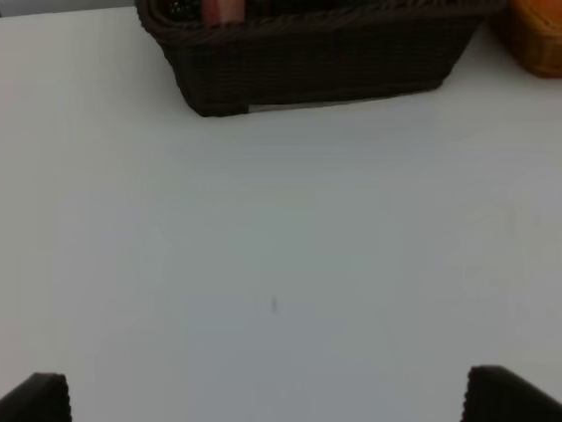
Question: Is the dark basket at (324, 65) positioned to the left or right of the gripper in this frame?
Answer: right

